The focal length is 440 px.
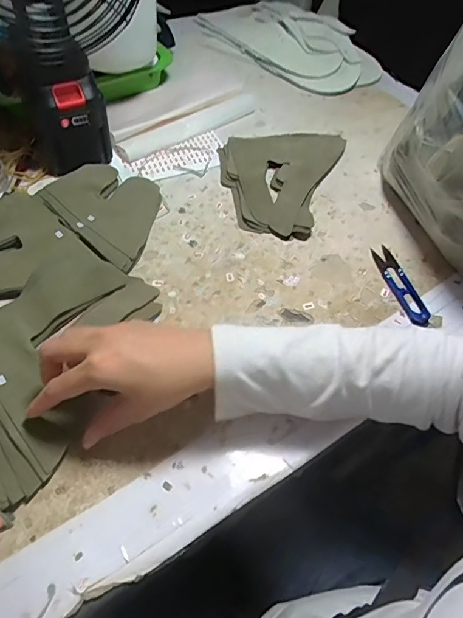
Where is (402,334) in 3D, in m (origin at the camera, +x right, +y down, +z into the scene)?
(0.130, 0.019, 0.338)

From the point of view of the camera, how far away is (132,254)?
45.1 centimetres

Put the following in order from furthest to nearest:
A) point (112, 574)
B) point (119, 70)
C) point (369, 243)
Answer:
point (119, 70) > point (369, 243) > point (112, 574)

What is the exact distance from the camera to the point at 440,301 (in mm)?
439

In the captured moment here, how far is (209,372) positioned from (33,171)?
0.382 meters

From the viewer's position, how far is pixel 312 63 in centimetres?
70.6

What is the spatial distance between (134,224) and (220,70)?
14.18 inches

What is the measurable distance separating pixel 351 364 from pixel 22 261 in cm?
32.6

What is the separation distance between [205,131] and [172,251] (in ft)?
0.720

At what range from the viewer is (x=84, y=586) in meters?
0.295

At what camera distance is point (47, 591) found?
290mm

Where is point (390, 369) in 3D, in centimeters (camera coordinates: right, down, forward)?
(11.6, 4.4, 32.4)

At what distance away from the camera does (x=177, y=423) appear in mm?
361

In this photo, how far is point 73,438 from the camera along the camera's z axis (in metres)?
0.346

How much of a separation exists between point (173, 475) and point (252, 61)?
0.651 meters

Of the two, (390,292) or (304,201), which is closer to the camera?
(390,292)

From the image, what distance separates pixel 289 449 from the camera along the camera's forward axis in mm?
360

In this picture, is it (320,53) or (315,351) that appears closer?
(315,351)

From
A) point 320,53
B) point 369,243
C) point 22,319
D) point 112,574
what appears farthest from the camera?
point 320,53

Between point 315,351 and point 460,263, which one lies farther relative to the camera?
point 460,263

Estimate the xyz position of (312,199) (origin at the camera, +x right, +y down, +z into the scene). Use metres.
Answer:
(0.098, -0.132, 0.534)

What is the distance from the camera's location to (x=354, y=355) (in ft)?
1.060

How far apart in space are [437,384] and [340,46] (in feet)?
2.027
